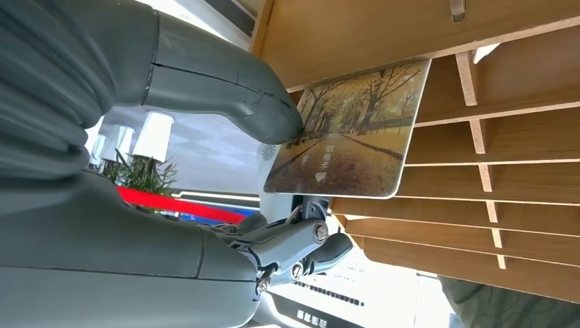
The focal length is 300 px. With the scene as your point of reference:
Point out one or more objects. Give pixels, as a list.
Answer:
- autumn-avenue printed room key card (351, 140)

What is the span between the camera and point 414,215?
185mm

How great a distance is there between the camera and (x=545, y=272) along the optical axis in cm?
17.8

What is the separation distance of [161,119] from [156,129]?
120mm

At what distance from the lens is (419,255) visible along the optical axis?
225mm

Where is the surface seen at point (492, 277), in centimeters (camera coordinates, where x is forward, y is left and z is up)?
(19.2, -13.4, -7.3)

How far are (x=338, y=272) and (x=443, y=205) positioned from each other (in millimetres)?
6374

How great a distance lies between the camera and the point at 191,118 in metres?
2.875

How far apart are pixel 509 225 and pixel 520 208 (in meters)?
0.011

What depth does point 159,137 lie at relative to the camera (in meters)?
2.830

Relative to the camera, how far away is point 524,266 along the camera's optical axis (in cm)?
18.5

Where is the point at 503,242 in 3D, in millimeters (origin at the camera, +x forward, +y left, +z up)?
(171, -126, -44)

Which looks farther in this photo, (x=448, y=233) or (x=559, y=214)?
(x=448, y=233)

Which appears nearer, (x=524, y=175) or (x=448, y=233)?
(x=524, y=175)

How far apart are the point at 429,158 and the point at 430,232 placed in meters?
0.077

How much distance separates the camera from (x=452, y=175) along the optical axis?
6.26 inches

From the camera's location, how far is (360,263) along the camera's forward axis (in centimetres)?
587.0
